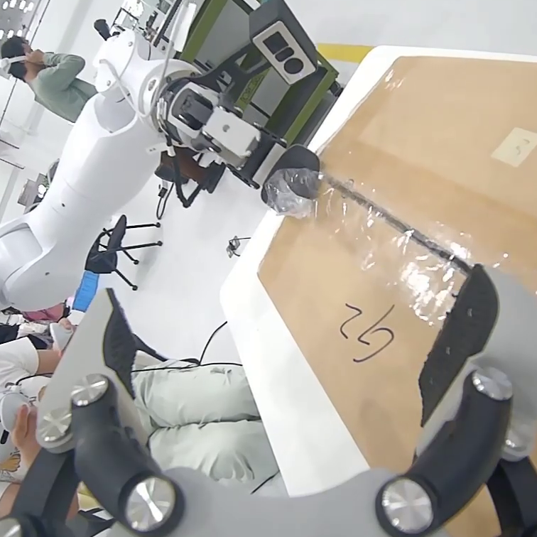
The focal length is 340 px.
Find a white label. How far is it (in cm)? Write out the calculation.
Location: (520, 143)
Endpoints: (504, 161), (529, 131)
Apparent span = sqrt((529 - 504)^2 + (161 - 131)^2) = 39 px
True span: about 2.1 cm
Distance from the camera = focal length * true span / apparent span = 340 * 2.1 / 39 = 18.3 cm
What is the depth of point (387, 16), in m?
1.716
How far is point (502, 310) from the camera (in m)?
0.079
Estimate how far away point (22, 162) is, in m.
5.106
